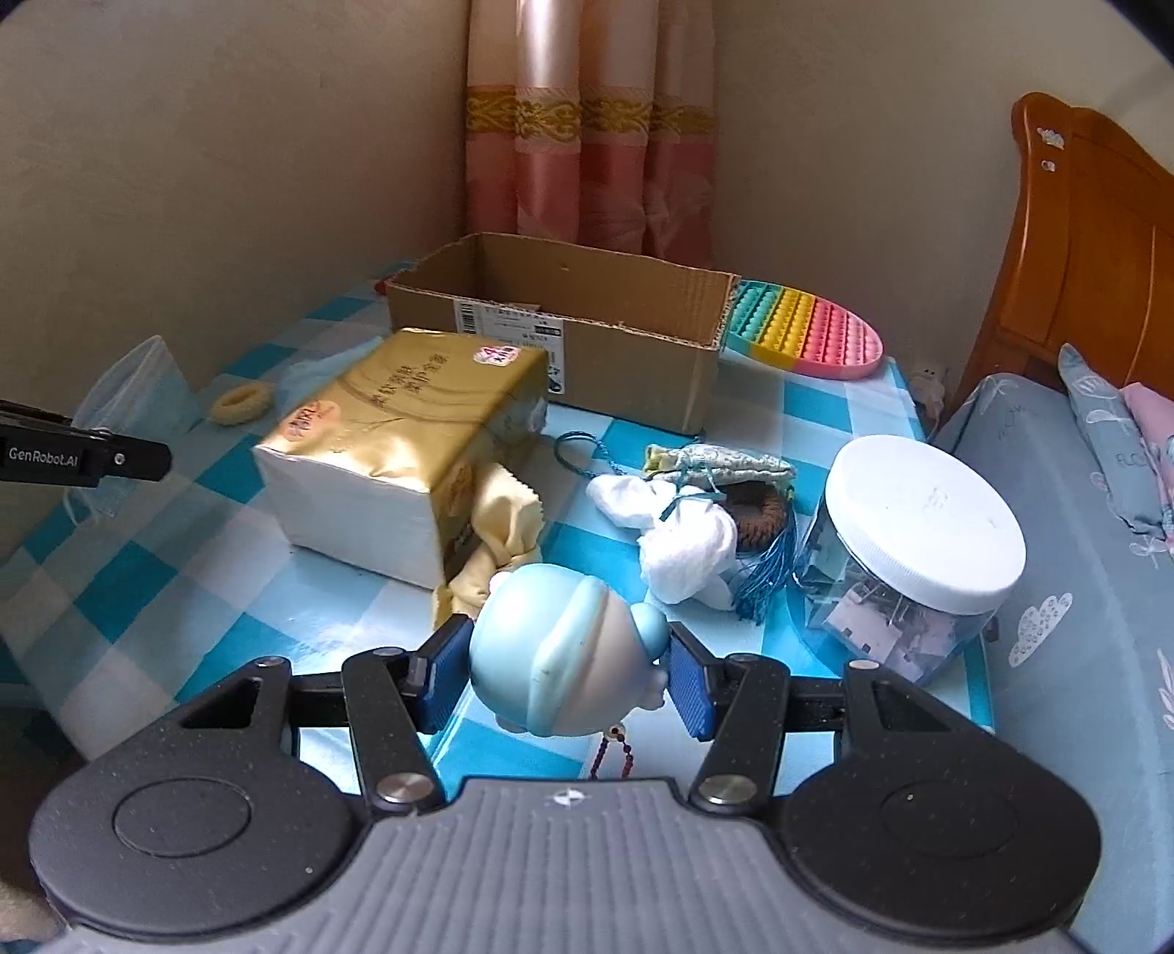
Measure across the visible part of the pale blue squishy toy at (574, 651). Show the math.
Actual span ≈ 4.3 cm
Edges: (469, 646), (659, 656)
Span in pixels = √((659 - 469)² + (656 - 646)²) = 190 px
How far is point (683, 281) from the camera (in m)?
0.394
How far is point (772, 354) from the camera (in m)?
0.423
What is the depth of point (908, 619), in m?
0.176
